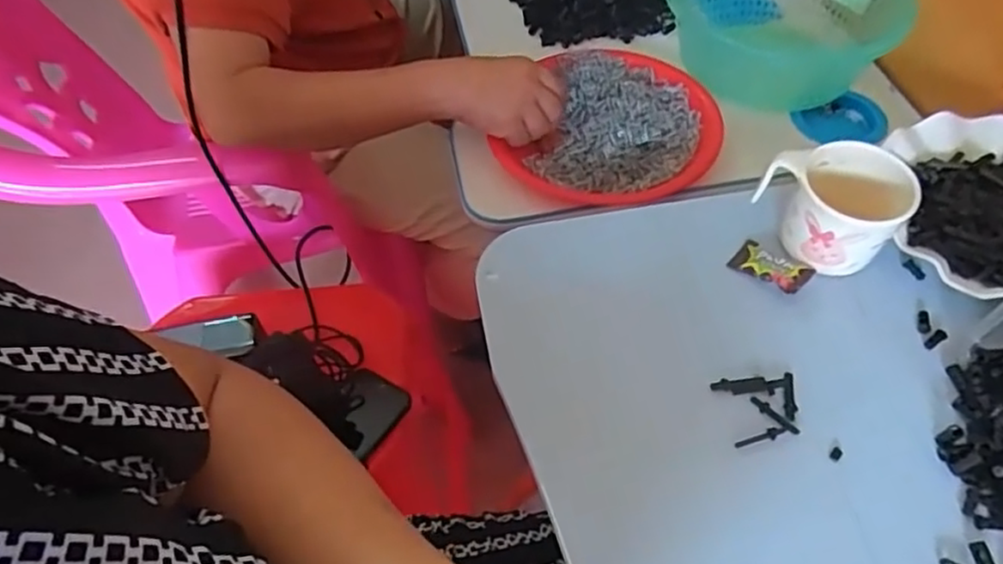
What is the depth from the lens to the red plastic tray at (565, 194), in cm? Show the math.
Opposite edges: (486, 135), (724, 135)
Real span parallel to the image plane ≈ 23.8 cm
Span in the image = 724 − 486 = 238 px
Focal length ≈ 680 px
Depth = focal length × real span ÷ span in the image = 680 × 23.8 ÷ 238 = 68.0 cm
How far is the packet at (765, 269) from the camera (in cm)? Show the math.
Opposite edges: (737, 251), (805, 284)
Real span parallel to the image plane ≈ 5.5 cm
Span in the image = √((805 − 737)² + (284 − 251)²) = 76 px
Depth = focal length × real span ÷ span in the image = 680 × 5.5 ÷ 76 = 49.2 cm
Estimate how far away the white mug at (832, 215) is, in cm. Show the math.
Opposite edges: (884, 149), (788, 254)
Real span parallel to the image plane ≈ 10.2 cm
Span in the image = √((884 − 788)² + (254 − 149)²) = 142 px
Depth = focal length × real span ÷ span in the image = 680 × 10.2 ÷ 142 = 48.8 cm
